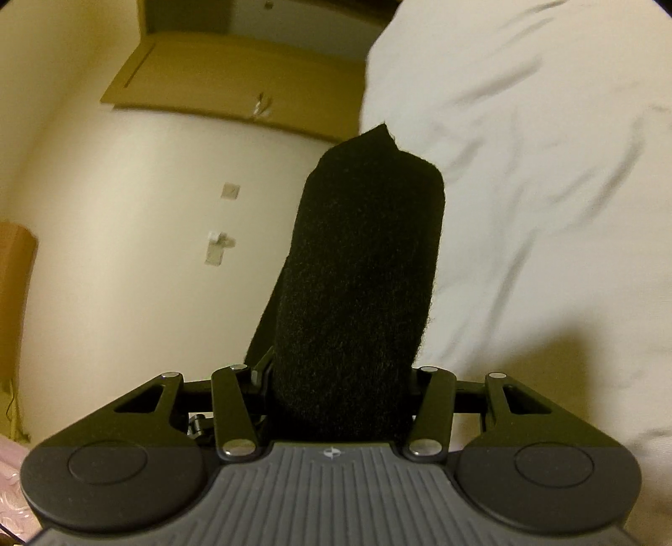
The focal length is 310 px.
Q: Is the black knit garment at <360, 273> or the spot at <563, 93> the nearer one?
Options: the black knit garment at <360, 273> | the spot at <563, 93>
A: the black knit garment at <360, 273>
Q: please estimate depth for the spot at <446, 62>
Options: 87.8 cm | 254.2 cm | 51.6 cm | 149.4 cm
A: 51.6 cm
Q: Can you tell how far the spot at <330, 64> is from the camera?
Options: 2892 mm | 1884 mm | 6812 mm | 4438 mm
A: 1884 mm
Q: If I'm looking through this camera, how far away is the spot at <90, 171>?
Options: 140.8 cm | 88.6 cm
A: 140.8 cm
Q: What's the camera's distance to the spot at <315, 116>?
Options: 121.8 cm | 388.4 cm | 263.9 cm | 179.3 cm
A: 179.3 cm
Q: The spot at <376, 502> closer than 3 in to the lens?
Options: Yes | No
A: Yes
